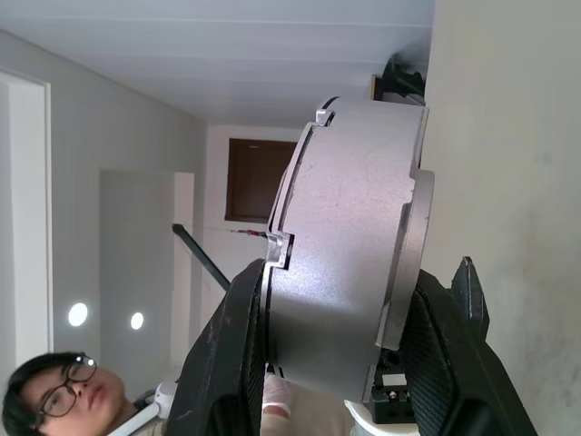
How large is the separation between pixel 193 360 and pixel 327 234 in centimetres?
3.7

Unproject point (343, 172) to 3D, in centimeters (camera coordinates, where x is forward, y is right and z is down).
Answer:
(8.2, 1.3, -1.1)

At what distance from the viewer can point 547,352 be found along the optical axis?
0.770ft

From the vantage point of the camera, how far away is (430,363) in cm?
6.9

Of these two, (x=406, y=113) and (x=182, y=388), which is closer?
(x=182, y=388)

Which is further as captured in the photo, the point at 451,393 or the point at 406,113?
the point at 406,113

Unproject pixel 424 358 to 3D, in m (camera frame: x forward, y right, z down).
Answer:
(0.071, 0.028, 0.028)

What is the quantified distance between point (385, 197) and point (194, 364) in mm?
51

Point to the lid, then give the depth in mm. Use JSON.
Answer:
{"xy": [413, 246], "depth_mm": 74}

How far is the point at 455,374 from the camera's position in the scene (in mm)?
63

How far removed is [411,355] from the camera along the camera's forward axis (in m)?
0.08

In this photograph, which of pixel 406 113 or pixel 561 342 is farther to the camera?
pixel 561 342

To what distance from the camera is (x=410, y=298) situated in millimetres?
73

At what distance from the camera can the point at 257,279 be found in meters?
0.08

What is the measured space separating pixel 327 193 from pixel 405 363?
44 millimetres

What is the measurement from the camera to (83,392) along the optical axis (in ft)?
2.47

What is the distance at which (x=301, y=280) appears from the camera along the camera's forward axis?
3.04 inches
